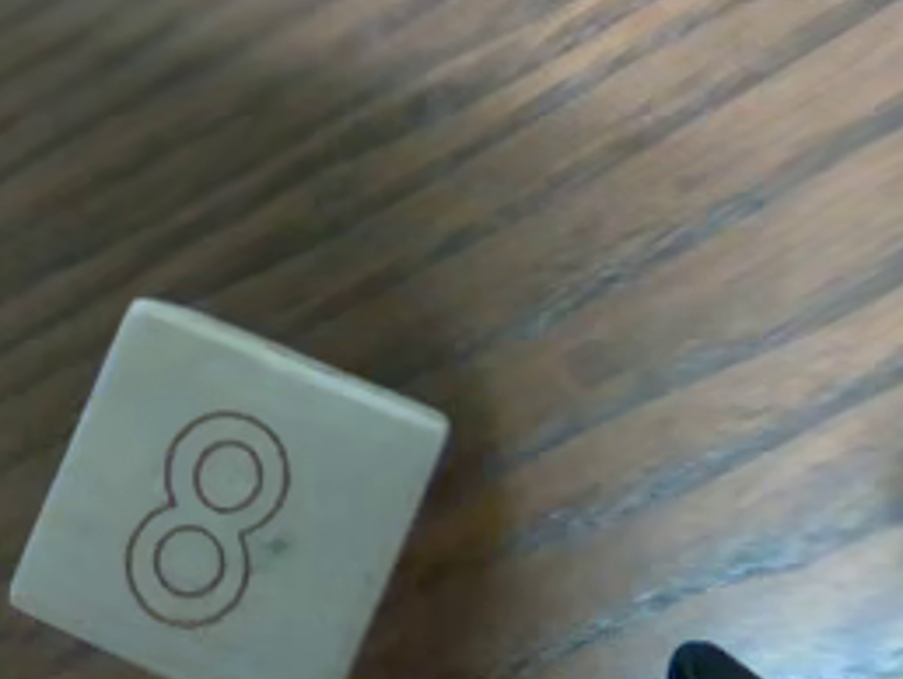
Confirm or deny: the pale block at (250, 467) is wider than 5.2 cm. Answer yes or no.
No
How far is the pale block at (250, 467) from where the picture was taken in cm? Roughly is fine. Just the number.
10
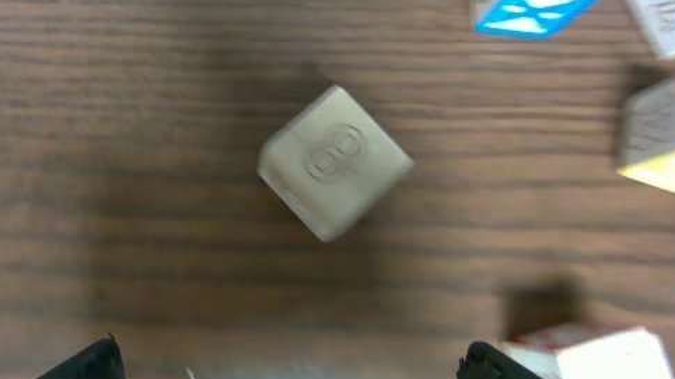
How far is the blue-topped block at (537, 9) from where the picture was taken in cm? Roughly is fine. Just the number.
16
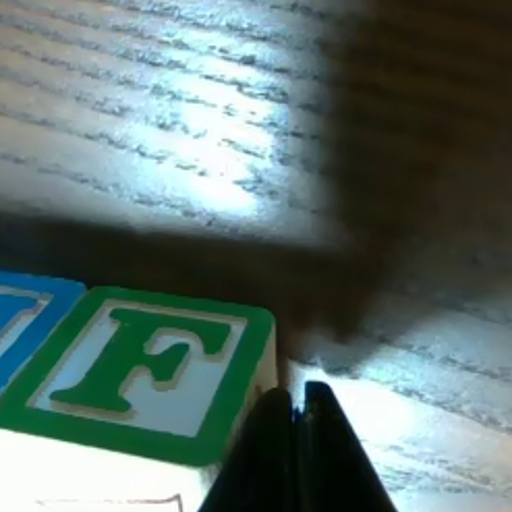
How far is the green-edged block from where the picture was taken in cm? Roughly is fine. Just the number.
9
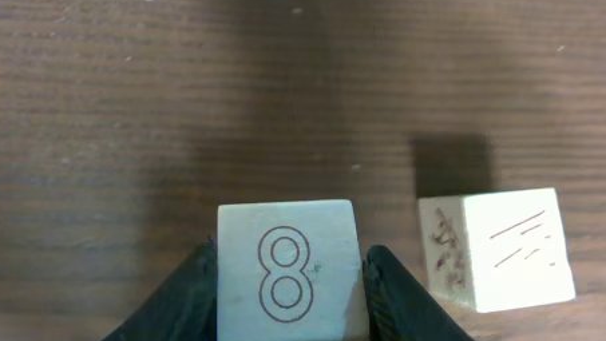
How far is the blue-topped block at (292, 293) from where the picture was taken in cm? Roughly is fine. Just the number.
9
